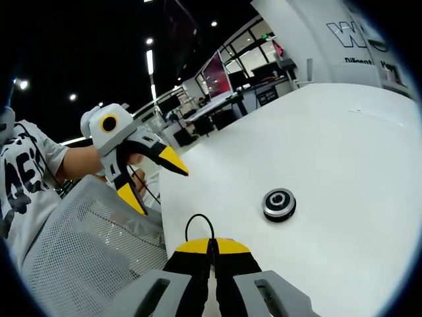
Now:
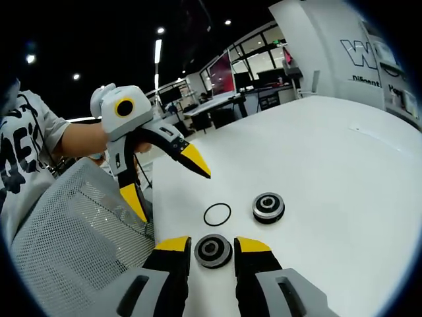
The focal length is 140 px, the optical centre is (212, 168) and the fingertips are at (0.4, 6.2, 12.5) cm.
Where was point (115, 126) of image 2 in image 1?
[104, 141]
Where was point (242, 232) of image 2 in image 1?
[254, 233]
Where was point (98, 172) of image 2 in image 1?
[104, 188]
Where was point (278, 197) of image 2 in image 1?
[288, 192]
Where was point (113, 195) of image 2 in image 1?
[122, 209]
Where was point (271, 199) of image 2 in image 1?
[280, 195]
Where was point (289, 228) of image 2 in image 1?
[303, 223]
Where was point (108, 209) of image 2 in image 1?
[118, 224]
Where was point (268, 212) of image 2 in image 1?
[278, 210]
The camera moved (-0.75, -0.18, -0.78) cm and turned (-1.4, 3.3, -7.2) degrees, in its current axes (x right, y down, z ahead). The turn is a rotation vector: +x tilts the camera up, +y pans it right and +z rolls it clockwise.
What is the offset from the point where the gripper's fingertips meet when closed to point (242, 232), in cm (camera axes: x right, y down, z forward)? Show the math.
Same point in image 1: (254, 233)
Lens distortion: too large to triangulate
Estimated depth ≈ 16.2 cm
Right of the camera ≈ 3.9 cm
Down from the camera ≈ 8.2 cm
From the fingertips = (right, down, depth) − fingertips = (3.9, 8.2, 16.2) − (0.4, 6.2, 12.5) = (3.5, 2.0, 3.7) cm
If I closed now, would that point be between the fingertips? no
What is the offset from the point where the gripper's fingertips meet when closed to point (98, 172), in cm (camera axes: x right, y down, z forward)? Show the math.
Same point in image 1: (104, 188)
Lens distortion: too large to triangulate
Estimated depth ≈ 20.7 cm
Right of the camera ≈ -22.3 cm
Down from the camera ≈ 0.7 cm
From the fingertips = (right, down, depth) − fingertips = (-22.3, 0.7, 20.7) − (0.4, 6.2, 12.5) = (-22.7, -5.5, 8.2) cm
If I closed now, would that point be between the fingertips? no
